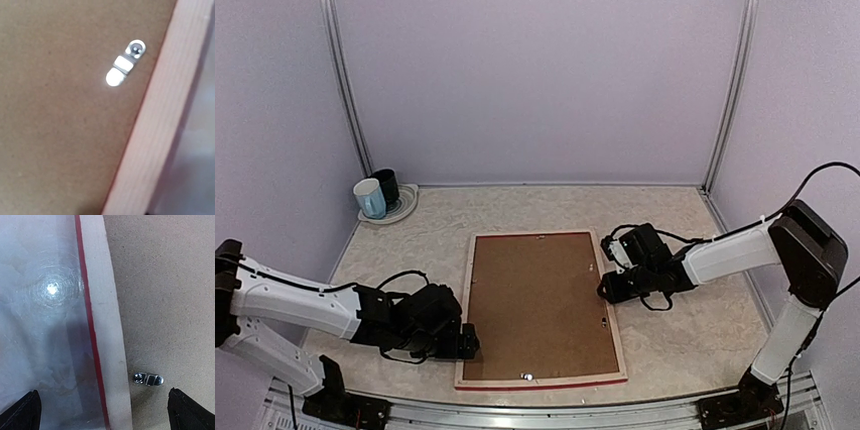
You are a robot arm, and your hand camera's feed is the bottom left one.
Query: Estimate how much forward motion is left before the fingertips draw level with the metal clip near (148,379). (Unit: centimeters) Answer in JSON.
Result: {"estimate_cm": 1.3}
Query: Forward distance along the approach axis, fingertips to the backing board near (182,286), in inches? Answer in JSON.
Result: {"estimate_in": 2.0}
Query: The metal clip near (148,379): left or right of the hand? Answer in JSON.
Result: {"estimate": "right"}
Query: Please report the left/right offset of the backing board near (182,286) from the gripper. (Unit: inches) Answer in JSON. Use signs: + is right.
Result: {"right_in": 2.5}
